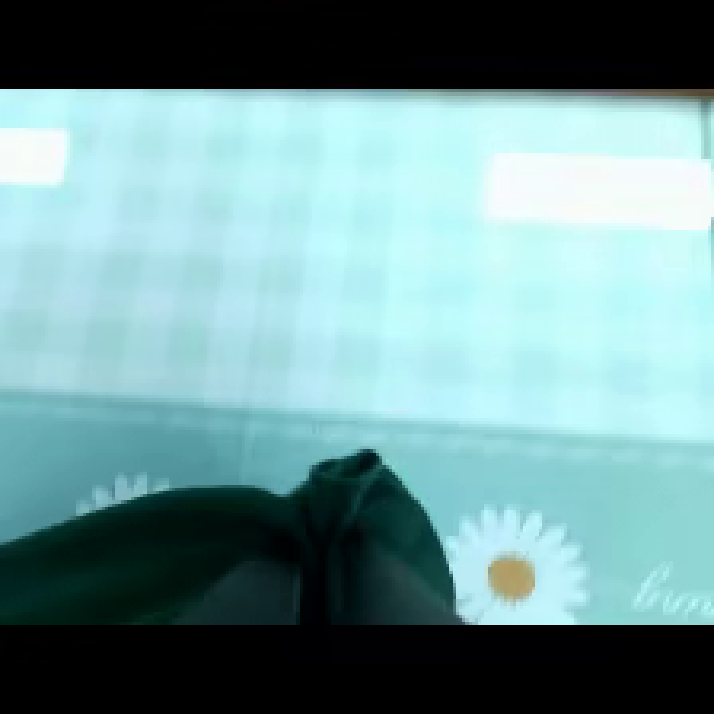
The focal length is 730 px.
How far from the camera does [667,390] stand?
628 millimetres

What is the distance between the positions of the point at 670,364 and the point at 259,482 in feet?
1.217

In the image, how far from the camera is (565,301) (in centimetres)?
66.6

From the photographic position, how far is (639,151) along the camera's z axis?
713 millimetres

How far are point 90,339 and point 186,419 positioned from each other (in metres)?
0.124

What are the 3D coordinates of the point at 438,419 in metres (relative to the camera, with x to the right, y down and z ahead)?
(0.111, 0.019, 0.631)

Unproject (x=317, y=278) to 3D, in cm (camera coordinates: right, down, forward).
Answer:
(0.7, -11.3, 69.2)

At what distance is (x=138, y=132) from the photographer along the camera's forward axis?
0.767 metres

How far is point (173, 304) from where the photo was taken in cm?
69.1

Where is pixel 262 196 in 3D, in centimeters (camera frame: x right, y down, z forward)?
(-4.6, -20.1, 72.8)

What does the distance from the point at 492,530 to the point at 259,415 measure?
220 millimetres

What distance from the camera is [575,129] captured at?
0.725 m

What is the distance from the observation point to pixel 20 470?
25.53 inches

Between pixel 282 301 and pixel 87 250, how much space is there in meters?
0.202

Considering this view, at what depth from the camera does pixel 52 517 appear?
2.065ft

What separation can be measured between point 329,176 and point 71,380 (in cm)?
32.1

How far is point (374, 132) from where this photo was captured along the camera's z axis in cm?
74.4

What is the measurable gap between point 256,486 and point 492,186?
0.370 m
